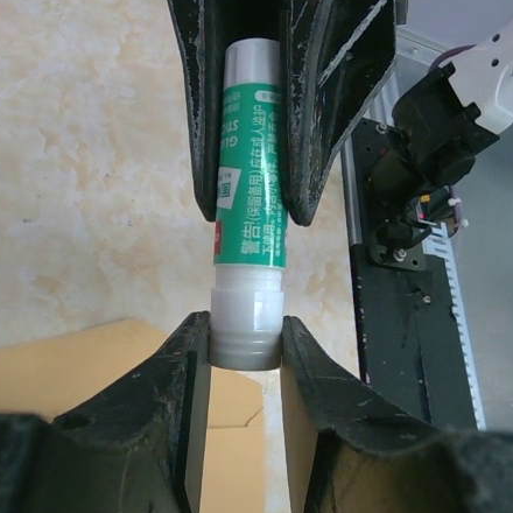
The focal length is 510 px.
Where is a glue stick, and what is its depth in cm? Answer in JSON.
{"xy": [250, 229], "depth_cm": 12.8}
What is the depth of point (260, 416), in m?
0.402
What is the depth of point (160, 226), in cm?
44.8
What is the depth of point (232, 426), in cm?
39.1
